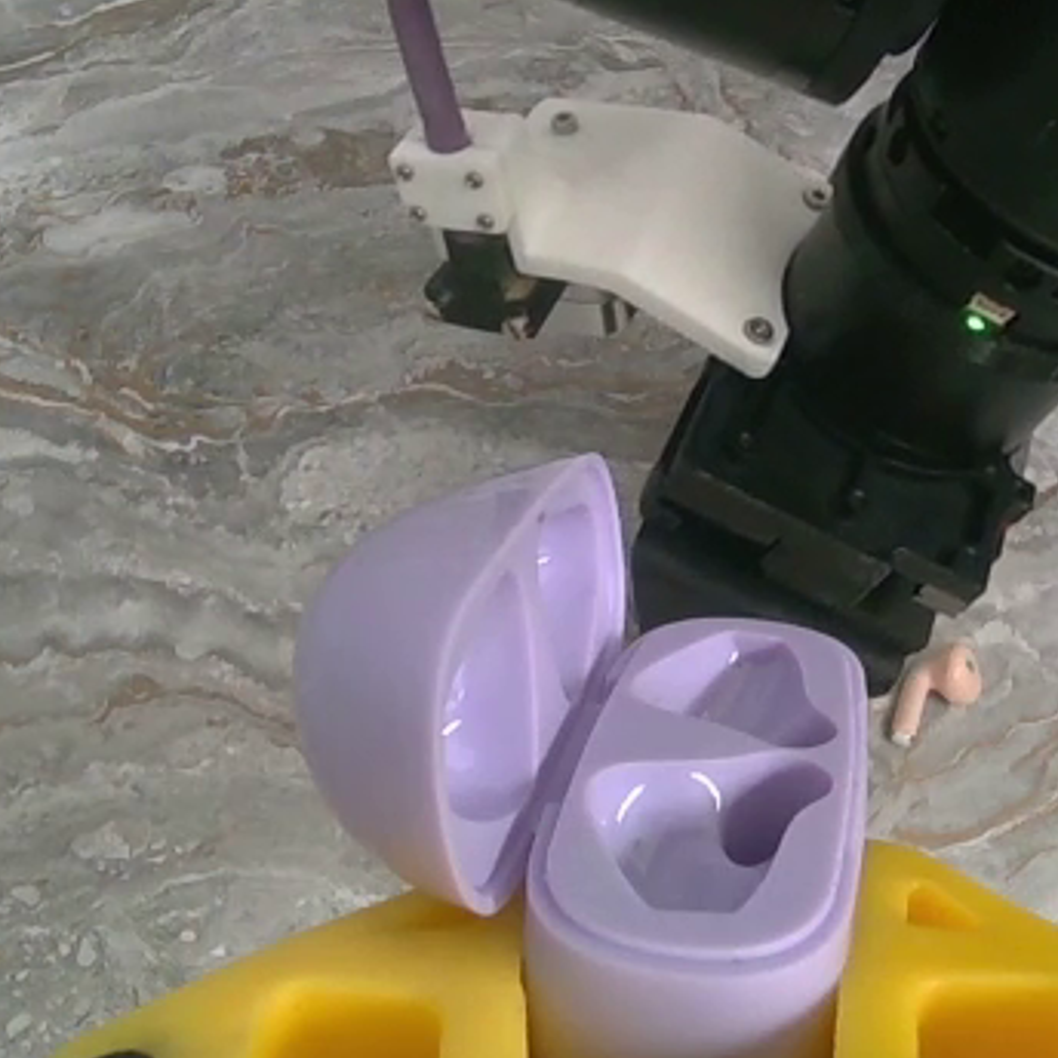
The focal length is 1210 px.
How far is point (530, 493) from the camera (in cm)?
8.7
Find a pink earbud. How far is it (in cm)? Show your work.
Pixel: (933, 687)
Edge pixels: (891, 714), (976, 658)
Size in the image = sqrt((976 - 891)**2 + (714 - 658)**2) = 102 px
Physical size ~ 2.6 cm
Depth = focal length * physical size / size in the image = 1210 * 2.6 / 102 = 30.8 cm
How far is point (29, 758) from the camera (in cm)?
24.9
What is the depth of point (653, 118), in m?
0.249
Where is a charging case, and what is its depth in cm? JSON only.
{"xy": [693, 924], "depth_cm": 6.8}
